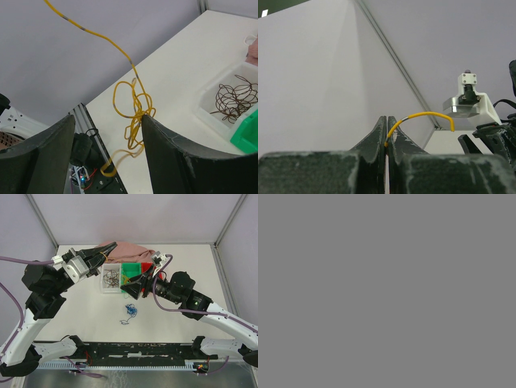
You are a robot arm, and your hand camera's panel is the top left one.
With respect to the gripper, is the green bin at (257, 129) located on the left or on the right? Right, that's it.
Robot, how far forward along the tool axis is the green bin at (257, 129) from your fingertips? I'd say 4.7 inches.
